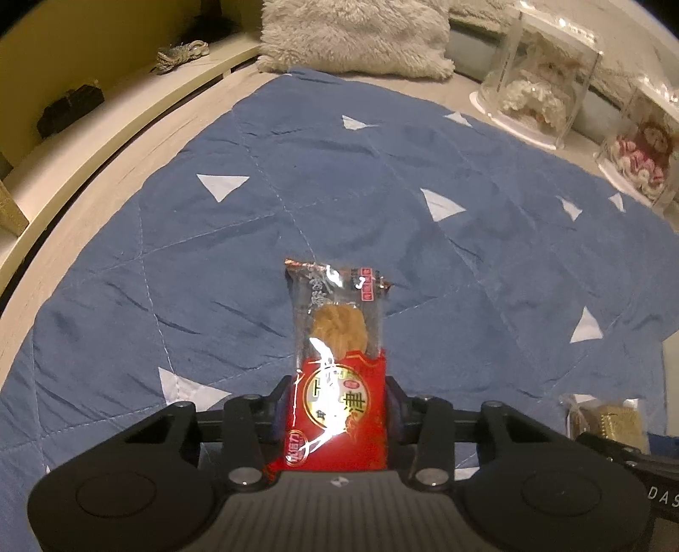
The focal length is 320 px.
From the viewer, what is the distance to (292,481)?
0.06 metres

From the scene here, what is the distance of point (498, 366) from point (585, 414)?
0.290 ft

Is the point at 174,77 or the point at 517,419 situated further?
the point at 174,77

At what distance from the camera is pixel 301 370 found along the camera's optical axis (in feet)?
0.45

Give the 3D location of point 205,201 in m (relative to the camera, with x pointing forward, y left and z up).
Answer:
(0.215, 0.102, 0.082)

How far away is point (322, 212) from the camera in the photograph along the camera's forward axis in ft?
0.73

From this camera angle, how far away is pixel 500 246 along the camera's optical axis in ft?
0.78

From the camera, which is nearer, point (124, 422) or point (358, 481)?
point (358, 481)

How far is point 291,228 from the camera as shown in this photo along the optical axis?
0.697 feet

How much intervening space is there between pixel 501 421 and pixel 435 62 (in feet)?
1.93

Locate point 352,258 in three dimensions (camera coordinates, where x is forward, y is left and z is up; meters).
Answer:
(0.208, -0.009, 0.034)

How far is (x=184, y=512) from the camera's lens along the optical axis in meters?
0.04

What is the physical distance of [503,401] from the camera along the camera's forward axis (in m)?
0.18

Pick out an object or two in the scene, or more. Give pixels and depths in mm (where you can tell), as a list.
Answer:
- fluffy cream pillow (356,33)
- blue quilt (339,178): 244 mm
- cream ledge (106,127): 255 mm

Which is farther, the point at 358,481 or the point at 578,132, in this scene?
the point at 578,132

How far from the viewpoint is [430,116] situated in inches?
12.96

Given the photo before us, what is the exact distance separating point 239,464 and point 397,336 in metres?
0.14

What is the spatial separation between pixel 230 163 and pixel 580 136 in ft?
2.34
